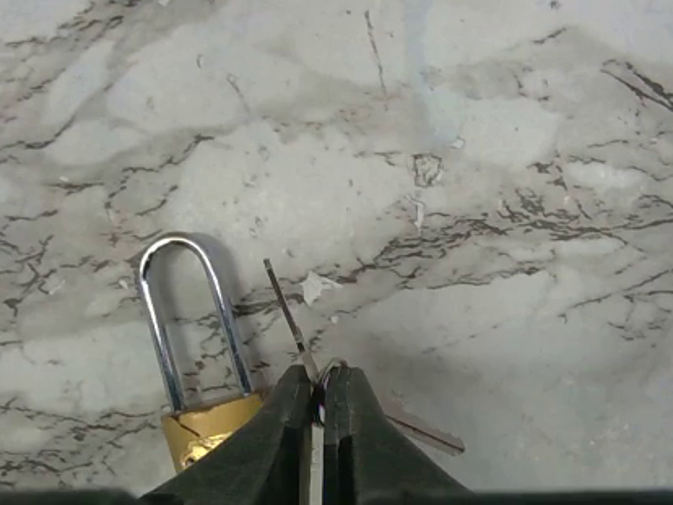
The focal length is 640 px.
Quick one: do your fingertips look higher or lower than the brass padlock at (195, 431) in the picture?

Higher

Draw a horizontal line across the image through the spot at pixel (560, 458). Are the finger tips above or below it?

Above

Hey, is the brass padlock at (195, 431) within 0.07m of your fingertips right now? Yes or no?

Yes

